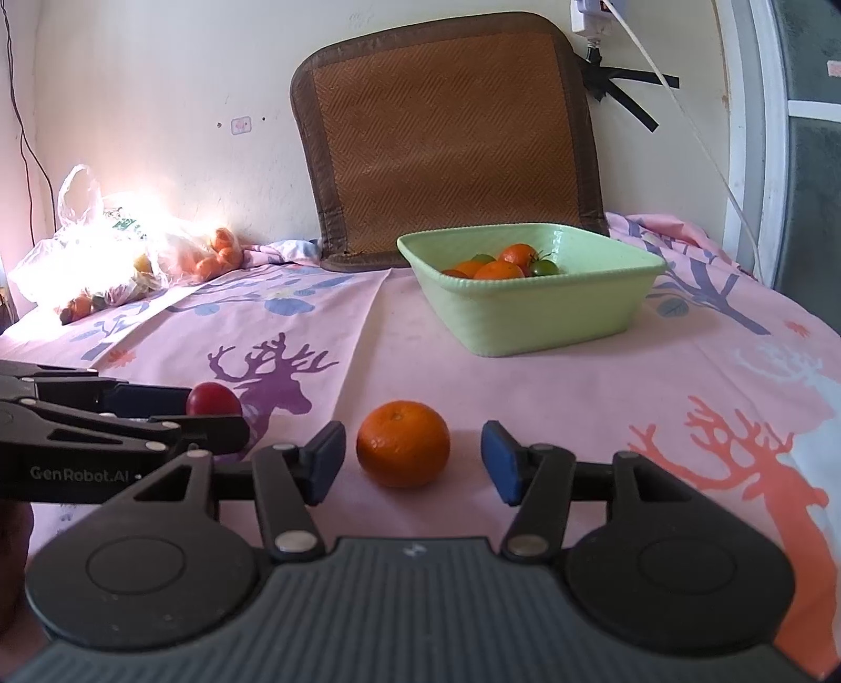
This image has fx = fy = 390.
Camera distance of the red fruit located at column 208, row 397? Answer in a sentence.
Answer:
The estimated depth of the red fruit located at column 208, row 397 from the camera is 17.3 centimetres.
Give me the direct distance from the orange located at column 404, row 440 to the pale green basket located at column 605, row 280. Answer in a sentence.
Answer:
The estimated distance from the pale green basket located at column 605, row 280 to the orange located at column 404, row 440 is 15.1 centimetres.
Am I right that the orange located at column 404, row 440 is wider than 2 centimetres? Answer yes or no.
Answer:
Yes
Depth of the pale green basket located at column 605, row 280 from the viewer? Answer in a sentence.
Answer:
The camera sees the pale green basket located at column 605, row 280 at a depth of 20.7 centimetres.
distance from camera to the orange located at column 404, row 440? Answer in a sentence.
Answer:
Relative to the camera, the orange located at column 404, row 440 sits at a depth of 14.2 centimetres.
